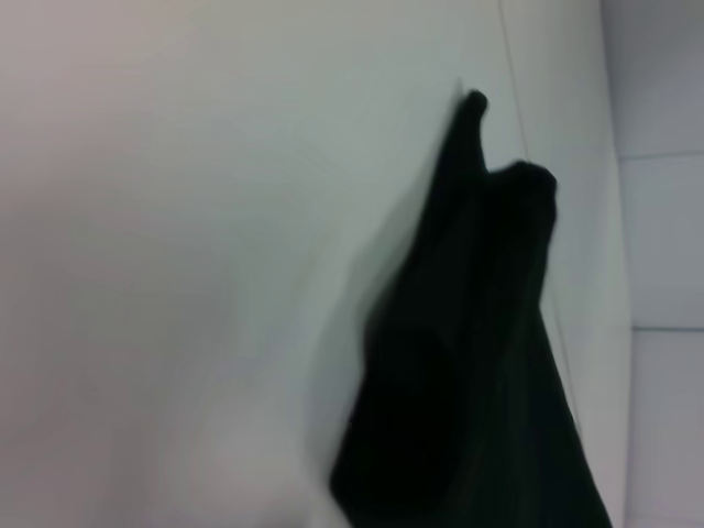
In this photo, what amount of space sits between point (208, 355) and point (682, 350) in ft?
4.088

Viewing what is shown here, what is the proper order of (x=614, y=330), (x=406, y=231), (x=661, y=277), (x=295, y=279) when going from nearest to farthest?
(x=295, y=279)
(x=406, y=231)
(x=614, y=330)
(x=661, y=277)

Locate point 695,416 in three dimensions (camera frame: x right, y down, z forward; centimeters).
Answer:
(58.1, 24.6, 112.1)

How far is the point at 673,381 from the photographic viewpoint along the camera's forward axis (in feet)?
3.860

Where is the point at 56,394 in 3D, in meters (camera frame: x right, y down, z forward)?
(-0.048, 0.021, 0.112)

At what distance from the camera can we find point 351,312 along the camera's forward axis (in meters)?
0.214

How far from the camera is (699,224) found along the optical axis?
1.105 meters

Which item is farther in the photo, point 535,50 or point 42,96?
point 535,50

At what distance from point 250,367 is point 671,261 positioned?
1.161 meters

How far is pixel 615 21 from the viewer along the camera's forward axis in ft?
3.093

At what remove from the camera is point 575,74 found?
0.692 metres

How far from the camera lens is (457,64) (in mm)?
327

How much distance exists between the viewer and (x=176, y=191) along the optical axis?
139mm

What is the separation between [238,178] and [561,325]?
0.481 m

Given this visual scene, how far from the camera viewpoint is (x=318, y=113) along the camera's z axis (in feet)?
0.645

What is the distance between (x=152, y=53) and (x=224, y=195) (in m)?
0.034

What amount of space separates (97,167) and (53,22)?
0.025 metres

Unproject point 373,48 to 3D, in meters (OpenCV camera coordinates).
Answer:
(0.010, -0.077, 0.234)

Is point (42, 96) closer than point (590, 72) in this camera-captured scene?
Yes

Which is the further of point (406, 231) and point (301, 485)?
point (406, 231)

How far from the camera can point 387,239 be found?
24.3 centimetres

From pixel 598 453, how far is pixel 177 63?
2.523 ft

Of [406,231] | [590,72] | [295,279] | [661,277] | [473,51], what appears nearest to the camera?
[295,279]
